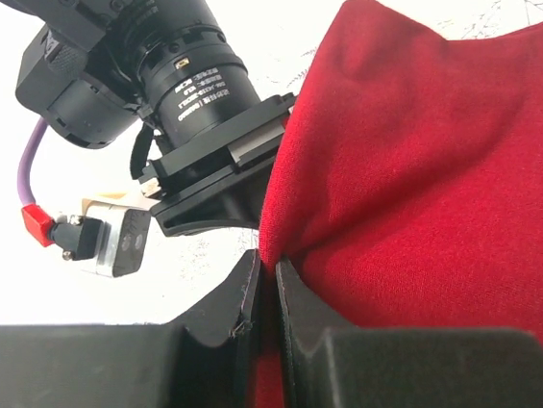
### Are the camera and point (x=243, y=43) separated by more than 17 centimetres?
Yep.

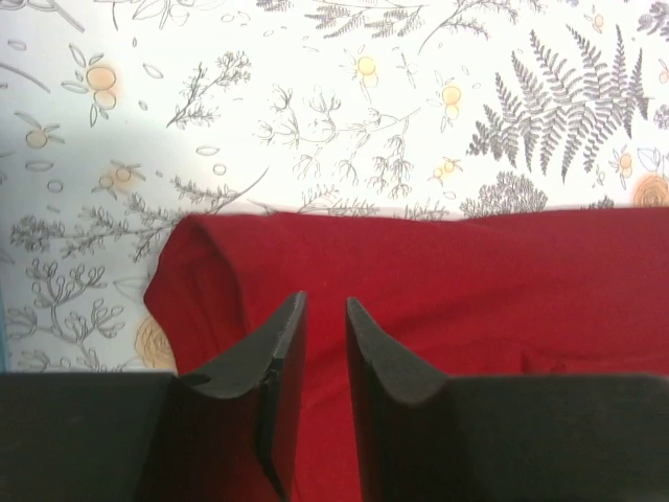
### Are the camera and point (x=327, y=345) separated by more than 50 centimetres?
Nope.

